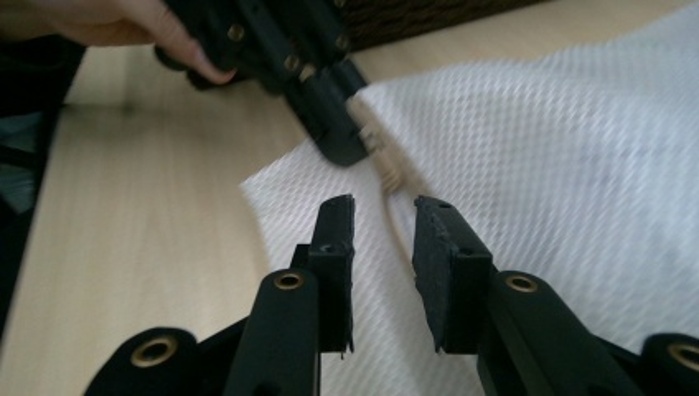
(1) does pixel (37, 353) exceed 8 cm in distance from the camera
Yes or no?
Solution: Yes.
(2) Am I right that pixel (506, 53) is closer to the camera than pixel (94, 203), or not? Yes or no?
Solution: No.
(3) Estimate depth: pixel (175, 28).
Solution: 15.3 cm.
(4) From the camera's point of view, which is nearer: pixel (182, 124) or pixel (61, 311)?
Solution: Pixel (61, 311).
